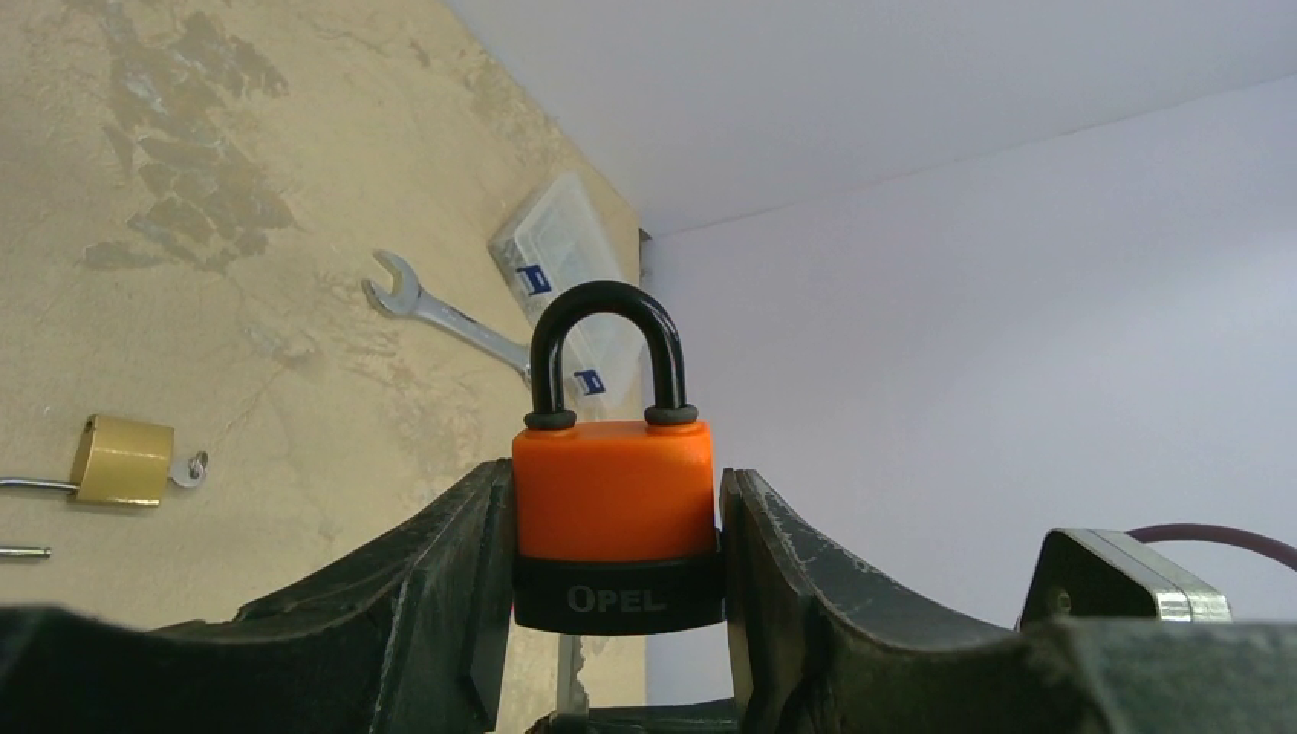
1. will need to grip the orange-and-black padlock at (618,569), how wide is it
Reply in plain English.
The breadth of the orange-and-black padlock at (618,569) is about 3.9 centimeters.
2. Tell me the distance between the camera and the wrench at (407,302). Reply in plain English.
The distance from the camera to the wrench at (407,302) is 46.0 centimeters.
3. For this image, determine the depth of the orange-and-black padlock at (618,569). Reply in plain English.
From the lens, the orange-and-black padlock at (618,569) is about 12.2 centimeters away.
4. how long is the orange-and-black padlock at (618,569) actually, not in the image
Reply in plain English.
The maximum extent of the orange-and-black padlock at (618,569) is roughly 6.8 centimeters.
